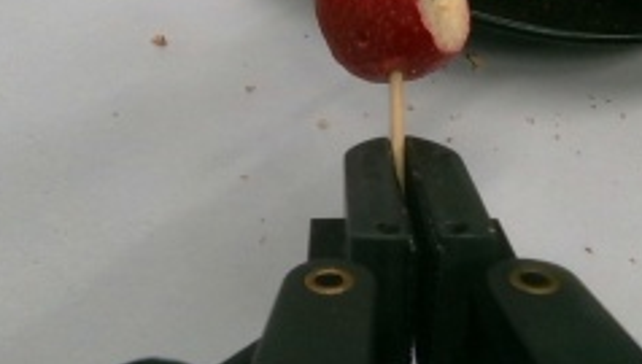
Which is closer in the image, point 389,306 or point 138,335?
point 389,306

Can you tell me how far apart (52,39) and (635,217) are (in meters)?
0.173

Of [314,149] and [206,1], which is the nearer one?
[314,149]

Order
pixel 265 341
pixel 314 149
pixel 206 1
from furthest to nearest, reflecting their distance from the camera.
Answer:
pixel 206 1, pixel 314 149, pixel 265 341

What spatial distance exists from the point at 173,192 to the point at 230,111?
29mm

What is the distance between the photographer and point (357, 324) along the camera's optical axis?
0.064m

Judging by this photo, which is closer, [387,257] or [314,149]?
[387,257]

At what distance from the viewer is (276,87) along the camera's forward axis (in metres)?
0.170

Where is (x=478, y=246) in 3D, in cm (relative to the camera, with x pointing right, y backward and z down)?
(2.0, -7.6, 0.8)

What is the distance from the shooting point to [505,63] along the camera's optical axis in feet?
0.608

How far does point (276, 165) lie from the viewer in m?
0.156

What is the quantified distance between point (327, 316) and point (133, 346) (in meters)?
0.077

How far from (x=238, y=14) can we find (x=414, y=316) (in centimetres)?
13.1

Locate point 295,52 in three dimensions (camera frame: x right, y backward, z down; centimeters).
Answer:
(-0.8, -17.8, -4.0)

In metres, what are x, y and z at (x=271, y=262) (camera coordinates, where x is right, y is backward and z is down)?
(-0.012, -0.141, 0.019)

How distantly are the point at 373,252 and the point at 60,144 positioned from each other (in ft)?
0.352

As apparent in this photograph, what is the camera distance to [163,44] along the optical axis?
175 millimetres

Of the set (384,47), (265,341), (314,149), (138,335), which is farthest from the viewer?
(314,149)

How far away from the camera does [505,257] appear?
0.077 m

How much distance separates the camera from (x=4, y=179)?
146mm

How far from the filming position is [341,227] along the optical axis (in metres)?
0.091

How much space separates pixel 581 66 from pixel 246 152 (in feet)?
0.374

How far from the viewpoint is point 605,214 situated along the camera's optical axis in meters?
0.158
